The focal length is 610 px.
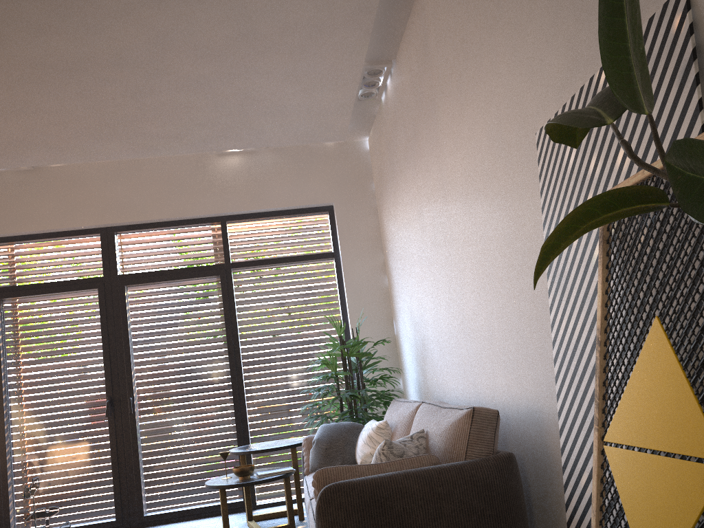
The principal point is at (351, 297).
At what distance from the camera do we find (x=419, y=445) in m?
3.07

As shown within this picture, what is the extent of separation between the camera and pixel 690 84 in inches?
61.6

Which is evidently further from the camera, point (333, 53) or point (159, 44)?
point (333, 53)

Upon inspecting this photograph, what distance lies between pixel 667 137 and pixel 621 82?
95cm

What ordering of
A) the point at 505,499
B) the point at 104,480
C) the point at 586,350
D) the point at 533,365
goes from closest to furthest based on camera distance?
the point at 586,350 → the point at 505,499 → the point at 533,365 → the point at 104,480

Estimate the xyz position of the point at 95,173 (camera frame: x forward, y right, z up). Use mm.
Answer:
(6018, -2538, 1225)

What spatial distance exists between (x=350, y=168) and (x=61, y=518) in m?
4.39

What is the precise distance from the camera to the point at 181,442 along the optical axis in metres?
5.91

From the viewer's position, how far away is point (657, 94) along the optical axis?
1.70 meters

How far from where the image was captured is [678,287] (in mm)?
1544

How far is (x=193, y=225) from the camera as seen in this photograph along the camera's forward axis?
20.3 feet

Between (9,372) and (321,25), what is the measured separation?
4.38m

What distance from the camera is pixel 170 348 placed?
6.03m

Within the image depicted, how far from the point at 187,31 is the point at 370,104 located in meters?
2.08

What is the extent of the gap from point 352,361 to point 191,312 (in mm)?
1764

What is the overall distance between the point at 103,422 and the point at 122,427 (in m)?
0.22

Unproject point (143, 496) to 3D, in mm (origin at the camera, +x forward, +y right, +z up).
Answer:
(5761, -1975, -1885)

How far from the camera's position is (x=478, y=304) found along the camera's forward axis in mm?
3497

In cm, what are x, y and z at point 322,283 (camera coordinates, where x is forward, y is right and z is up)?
(628, -30, 14)

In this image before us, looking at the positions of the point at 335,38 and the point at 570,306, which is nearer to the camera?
the point at 570,306

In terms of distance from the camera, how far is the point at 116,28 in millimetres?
3746

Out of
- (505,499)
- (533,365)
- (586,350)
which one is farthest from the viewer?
(533,365)

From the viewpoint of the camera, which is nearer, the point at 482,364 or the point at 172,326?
the point at 482,364
